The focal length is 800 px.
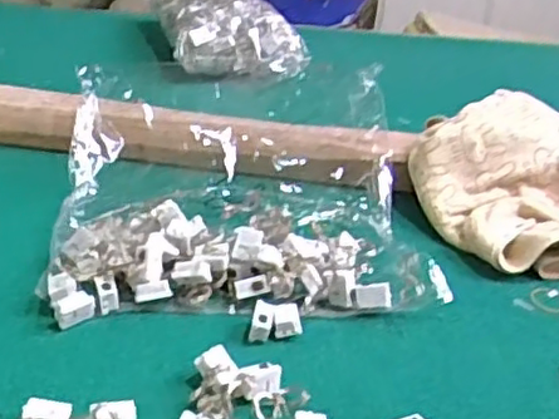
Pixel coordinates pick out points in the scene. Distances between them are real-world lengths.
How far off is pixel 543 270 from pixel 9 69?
0.740 m

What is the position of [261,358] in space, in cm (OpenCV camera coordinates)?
(-1.3, 10.7, 57.5)

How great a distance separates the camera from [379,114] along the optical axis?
812 millimetres

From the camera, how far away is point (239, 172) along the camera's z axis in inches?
30.76

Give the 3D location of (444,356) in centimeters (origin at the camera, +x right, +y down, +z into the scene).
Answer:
(12.2, 11.0, 60.4)

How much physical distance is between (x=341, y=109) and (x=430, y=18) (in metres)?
1.434

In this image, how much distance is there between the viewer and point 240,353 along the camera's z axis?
57.8 cm

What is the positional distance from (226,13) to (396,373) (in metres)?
0.646

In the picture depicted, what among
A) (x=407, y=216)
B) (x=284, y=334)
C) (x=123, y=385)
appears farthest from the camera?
(x=407, y=216)

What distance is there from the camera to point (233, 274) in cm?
64.2

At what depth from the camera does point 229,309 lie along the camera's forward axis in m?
0.623

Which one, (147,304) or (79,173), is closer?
(147,304)

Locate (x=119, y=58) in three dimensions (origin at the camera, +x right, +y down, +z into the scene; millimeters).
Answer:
(-230, -218, 1144)

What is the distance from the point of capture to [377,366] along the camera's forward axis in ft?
1.921

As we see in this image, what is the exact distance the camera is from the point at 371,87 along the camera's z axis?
807 millimetres

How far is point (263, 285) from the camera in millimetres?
623

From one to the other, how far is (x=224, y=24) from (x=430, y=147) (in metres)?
0.400

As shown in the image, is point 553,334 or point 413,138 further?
point 413,138

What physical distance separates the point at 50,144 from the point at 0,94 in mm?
86

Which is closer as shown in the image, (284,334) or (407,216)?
(284,334)

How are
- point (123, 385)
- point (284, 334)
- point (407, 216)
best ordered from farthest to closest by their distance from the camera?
point (407, 216), point (284, 334), point (123, 385)

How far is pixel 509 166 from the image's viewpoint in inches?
30.75

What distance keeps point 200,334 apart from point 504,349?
23.3 centimetres
